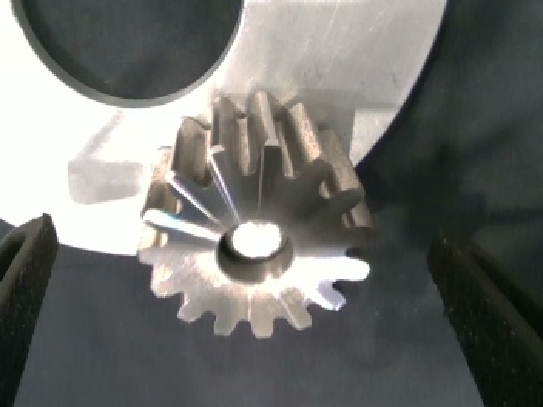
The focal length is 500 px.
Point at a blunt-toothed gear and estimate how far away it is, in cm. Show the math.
Position in the image: (258, 227)
Edges: (147, 204), (371, 226)
Size in the image = √((371 - 147)² + (226 - 204)²) = 225 px
Physical size ≈ 4.6 cm
Distance = focal length · physical size / size in the image = 500 · 4.6 / 225 = 10.2 cm
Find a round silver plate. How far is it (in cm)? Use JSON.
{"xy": [42, 147], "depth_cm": 12.7}
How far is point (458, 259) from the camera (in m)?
0.111
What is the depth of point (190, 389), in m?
0.192
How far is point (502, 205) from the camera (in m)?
0.147
